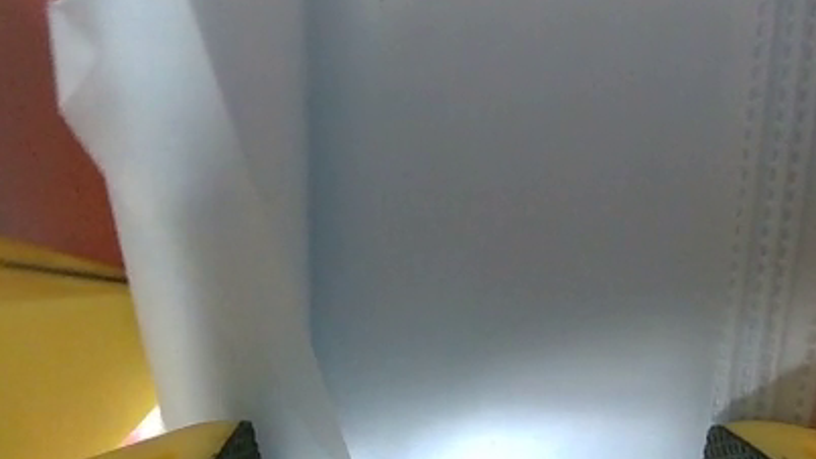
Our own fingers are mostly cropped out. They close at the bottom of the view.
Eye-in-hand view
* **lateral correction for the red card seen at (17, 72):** left
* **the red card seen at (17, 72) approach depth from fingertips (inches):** 1.8
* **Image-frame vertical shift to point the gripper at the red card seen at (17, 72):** up
